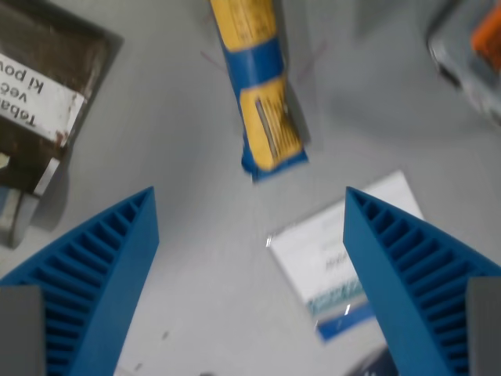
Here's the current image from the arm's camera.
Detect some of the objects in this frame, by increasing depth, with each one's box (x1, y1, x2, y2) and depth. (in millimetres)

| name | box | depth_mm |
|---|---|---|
| yellow and blue wrapper | [211, 0, 308, 180] | 253 |
| gray and orange object | [426, 0, 501, 126] | 268 |
| white card | [0, 53, 85, 146] | 294 |
| white card | [269, 172, 423, 315] | 340 |

